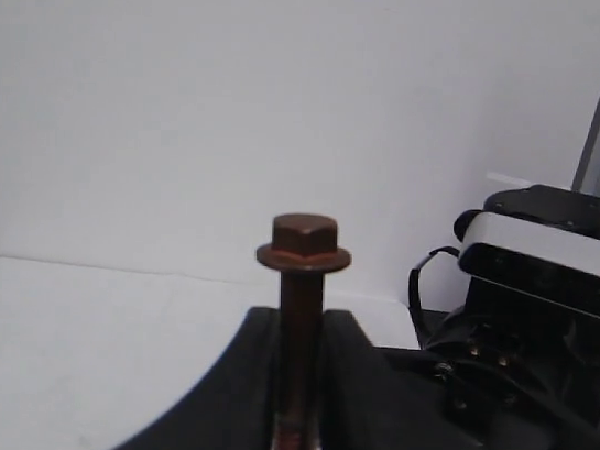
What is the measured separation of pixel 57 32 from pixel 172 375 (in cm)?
40.5

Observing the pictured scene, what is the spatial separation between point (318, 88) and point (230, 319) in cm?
29.5

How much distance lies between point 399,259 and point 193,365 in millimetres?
307

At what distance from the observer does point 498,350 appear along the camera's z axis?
0.780 ft

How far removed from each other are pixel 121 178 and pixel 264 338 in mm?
626

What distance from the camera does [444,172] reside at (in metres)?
0.67

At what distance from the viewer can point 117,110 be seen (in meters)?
0.65

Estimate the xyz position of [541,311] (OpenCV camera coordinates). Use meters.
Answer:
(0.107, 0.039, 0.248)

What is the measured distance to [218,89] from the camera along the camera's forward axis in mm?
636

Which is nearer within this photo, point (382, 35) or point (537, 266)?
point (537, 266)

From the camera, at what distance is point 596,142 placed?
66.3cm

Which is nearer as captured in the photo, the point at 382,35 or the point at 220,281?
the point at 382,35

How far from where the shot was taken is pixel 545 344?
25.1cm

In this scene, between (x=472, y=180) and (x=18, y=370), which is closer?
(x=18, y=370)

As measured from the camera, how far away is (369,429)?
2.97 inches

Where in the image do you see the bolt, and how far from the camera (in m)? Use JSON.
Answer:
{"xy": [303, 291], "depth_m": 0.108}

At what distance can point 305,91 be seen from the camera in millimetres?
635

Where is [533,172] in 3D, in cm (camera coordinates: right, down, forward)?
(28.2, -6.4, 67.0)
